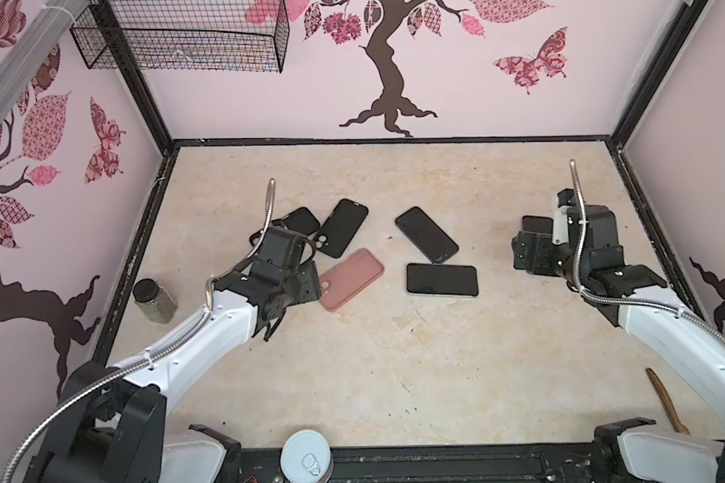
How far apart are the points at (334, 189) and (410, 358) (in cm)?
43.6
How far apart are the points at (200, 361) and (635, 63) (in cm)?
113.2
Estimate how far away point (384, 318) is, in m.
0.933
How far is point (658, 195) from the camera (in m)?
1.151
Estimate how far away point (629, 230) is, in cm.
106.7
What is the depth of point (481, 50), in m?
1.096
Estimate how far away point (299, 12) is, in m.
1.018
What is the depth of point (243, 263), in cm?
69.5
